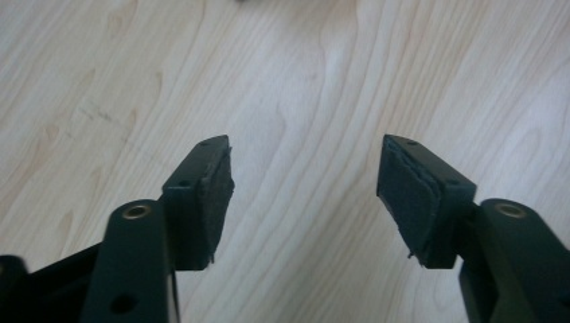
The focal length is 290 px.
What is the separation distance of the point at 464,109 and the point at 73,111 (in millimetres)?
273

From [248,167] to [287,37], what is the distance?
0.308 ft

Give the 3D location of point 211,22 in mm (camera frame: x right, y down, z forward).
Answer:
(-55, -104, 217)

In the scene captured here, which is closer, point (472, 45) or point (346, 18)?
point (472, 45)

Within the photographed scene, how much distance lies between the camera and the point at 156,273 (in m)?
0.055

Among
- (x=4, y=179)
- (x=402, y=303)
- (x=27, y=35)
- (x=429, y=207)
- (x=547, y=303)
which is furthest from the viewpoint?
(x=27, y=35)

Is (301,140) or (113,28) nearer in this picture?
(301,140)

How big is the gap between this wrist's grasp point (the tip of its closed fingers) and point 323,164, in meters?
0.062

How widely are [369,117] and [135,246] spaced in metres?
0.145

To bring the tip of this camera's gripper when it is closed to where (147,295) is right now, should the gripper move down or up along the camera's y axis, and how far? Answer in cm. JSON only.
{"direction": "down", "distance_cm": 2.2}

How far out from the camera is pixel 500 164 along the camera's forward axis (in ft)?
0.498

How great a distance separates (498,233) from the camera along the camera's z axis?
0.209 ft

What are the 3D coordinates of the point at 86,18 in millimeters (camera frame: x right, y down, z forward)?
(-170, -123, 248)

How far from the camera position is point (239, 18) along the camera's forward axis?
0.695 feet

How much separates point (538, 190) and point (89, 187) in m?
0.272

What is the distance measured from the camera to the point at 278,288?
160 mm

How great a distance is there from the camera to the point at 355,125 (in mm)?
174

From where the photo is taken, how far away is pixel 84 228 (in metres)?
0.197

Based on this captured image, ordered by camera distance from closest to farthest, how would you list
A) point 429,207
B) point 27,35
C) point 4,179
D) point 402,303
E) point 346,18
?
point 429,207, point 402,303, point 346,18, point 4,179, point 27,35

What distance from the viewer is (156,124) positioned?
0.673 ft

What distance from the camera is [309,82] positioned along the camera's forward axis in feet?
0.613

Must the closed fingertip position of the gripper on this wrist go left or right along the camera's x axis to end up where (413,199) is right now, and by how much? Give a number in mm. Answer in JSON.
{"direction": "right", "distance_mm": 29}

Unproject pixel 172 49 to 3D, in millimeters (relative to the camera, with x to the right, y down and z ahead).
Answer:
(-85, -85, 219)

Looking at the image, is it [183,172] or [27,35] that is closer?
[183,172]

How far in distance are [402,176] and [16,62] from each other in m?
0.328

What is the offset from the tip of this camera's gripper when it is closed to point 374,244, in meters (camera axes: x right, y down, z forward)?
(0.038, 0.042, 0.044)

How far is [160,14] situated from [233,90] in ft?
0.327
